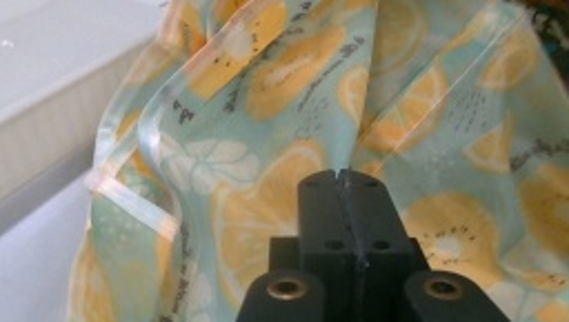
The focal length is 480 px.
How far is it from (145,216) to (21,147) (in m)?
0.088

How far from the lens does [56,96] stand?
0.647 ft

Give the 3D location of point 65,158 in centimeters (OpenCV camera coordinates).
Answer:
(-9.8, -0.1, 21.7)

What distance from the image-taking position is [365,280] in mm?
78

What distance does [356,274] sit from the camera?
0.260 feet

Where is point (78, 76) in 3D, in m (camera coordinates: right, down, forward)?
(-0.086, -0.035, 0.205)

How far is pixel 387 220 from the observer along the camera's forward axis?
8.8 cm

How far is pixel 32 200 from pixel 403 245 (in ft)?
0.557

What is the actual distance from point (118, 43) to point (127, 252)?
0.676 ft

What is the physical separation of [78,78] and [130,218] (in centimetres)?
9.5

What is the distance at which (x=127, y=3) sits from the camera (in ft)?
1.152

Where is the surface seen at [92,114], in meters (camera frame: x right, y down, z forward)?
(-0.087, -0.021, 0.221)

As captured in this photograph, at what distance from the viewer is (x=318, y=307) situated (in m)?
0.067

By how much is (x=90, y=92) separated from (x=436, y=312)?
0.191 metres

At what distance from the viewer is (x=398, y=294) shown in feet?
0.243

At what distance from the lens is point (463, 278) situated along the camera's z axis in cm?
7.4

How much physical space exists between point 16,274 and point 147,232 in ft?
0.240

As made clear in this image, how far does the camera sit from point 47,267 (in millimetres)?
175
